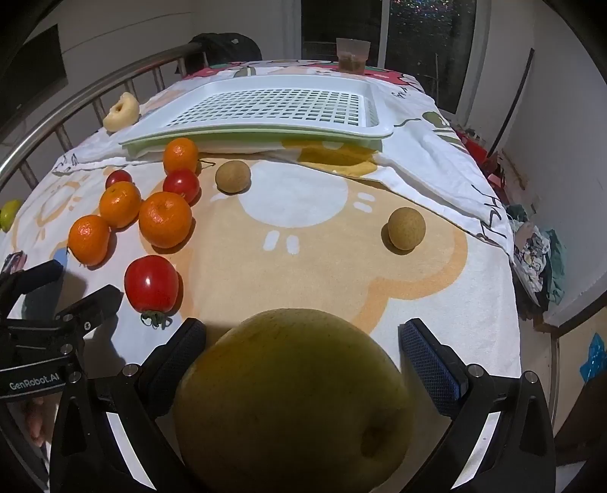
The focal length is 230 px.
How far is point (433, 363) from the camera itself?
73 millimetres

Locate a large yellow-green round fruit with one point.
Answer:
(292, 398)

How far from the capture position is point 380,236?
0.486 ft

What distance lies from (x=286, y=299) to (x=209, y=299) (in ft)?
0.14

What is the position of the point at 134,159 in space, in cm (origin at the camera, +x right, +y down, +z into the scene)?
(-20.9, -11.8, 22.1)

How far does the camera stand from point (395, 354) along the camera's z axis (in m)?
0.10

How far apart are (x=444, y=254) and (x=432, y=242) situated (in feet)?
0.04

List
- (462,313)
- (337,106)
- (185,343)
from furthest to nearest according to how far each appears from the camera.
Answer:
1. (337,106)
2. (462,313)
3. (185,343)

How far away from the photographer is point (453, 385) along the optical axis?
0.06 m

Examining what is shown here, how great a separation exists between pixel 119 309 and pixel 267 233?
0.11m

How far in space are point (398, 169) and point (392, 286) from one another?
0.10m

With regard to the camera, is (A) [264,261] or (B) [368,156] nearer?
(A) [264,261]

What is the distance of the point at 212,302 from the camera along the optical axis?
0.12m

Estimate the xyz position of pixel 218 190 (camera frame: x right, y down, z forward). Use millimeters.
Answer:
(-66, -50, 173)

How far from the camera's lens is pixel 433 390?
68mm

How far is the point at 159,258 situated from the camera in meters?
0.11

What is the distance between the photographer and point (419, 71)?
4.246ft

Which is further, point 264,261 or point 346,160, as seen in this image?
point 346,160
